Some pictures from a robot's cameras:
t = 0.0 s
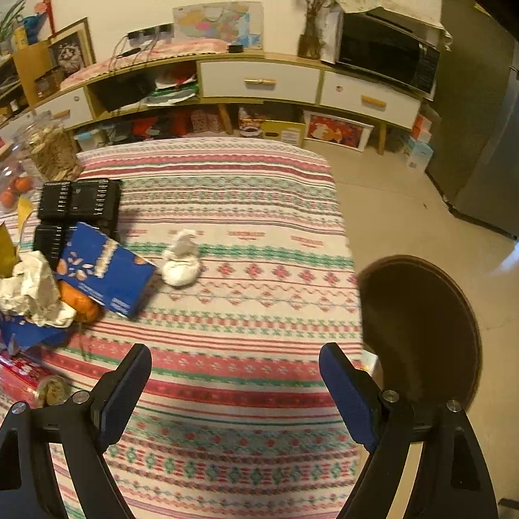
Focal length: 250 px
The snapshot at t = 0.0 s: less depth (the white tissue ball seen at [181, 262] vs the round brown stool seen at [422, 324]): white tissue ball
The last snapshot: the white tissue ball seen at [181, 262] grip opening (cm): 3.8
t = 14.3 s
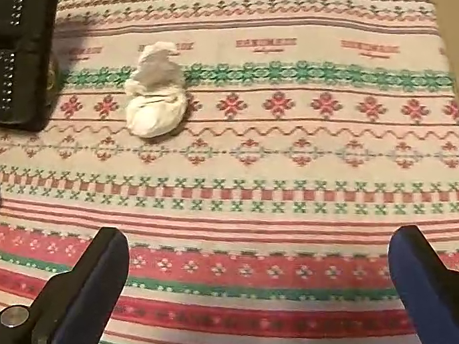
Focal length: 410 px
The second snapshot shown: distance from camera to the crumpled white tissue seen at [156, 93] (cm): 23.2
